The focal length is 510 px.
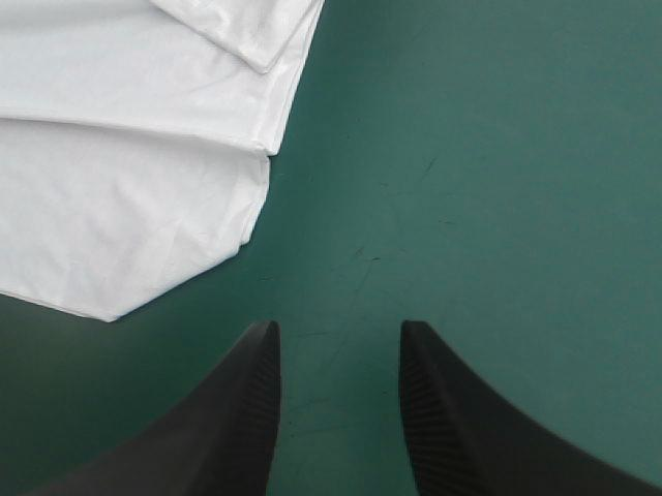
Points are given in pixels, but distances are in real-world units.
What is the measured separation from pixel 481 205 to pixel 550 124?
0.261ft

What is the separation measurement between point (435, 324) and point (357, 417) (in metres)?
0.08

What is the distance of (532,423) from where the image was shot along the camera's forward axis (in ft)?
0.26

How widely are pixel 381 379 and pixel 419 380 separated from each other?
25.8 centimetres

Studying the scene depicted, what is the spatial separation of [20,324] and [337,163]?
0.26 m

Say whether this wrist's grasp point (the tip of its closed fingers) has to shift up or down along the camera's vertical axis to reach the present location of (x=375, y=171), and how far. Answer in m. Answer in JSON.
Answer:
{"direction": "up", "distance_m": 0.072}

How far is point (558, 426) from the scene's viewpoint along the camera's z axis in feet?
1.07

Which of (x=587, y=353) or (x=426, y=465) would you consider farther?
(x=587, y=353)

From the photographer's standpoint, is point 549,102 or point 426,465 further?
point 549,102

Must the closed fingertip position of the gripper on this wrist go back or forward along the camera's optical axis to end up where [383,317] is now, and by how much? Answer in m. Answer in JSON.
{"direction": "forward", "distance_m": 0.232}

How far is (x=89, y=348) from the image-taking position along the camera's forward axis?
36.9 centimetres

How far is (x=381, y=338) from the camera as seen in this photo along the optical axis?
0.35 m

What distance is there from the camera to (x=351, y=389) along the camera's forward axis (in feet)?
1.13

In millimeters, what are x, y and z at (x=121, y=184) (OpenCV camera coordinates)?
(-159, -30, 393)

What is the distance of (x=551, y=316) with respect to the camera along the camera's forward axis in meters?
0.34

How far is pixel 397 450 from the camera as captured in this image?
13.13 inches

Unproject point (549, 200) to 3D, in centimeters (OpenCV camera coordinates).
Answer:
(15.5, -1.6, 36.2)

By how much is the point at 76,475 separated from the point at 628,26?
45.0 centimetres

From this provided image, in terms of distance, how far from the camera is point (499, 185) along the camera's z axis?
1.207 feet

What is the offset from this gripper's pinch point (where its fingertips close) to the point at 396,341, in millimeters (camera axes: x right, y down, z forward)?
(44, 48, 227)

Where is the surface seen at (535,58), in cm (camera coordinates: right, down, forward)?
(15.5, -12.5, 38.9)

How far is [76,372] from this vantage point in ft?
1.20

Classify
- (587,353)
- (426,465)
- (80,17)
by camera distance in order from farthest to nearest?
(80,17)
(587,353)
(426,465)

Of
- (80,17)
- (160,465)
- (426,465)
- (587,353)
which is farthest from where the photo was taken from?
(80,17)

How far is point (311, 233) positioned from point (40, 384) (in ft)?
0.72

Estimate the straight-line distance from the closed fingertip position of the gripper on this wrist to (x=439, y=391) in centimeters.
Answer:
3.9
